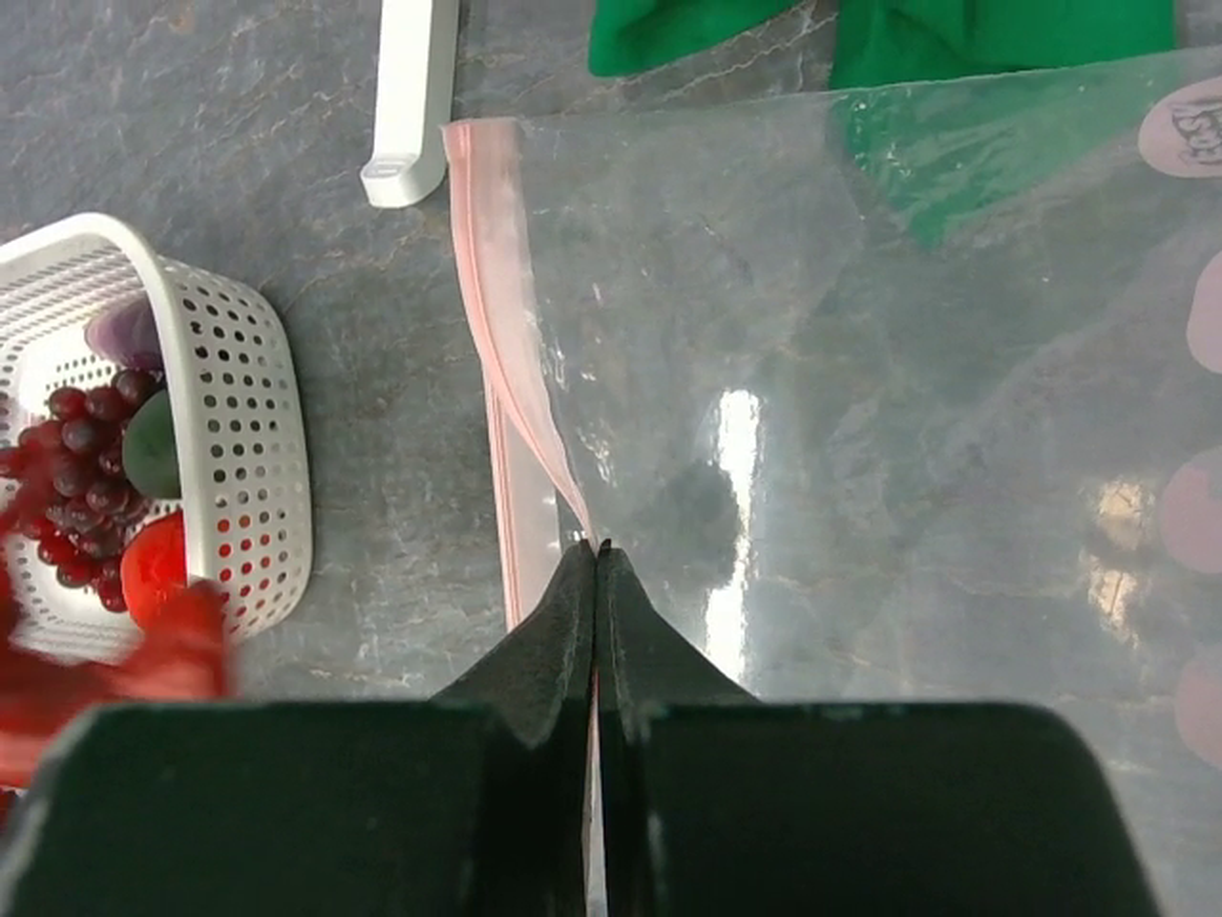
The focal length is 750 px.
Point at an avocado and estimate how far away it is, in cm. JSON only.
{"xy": [149, 453], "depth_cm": 38.2}
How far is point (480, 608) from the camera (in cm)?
36.1
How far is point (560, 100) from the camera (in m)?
0.32
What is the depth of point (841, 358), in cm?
27.0
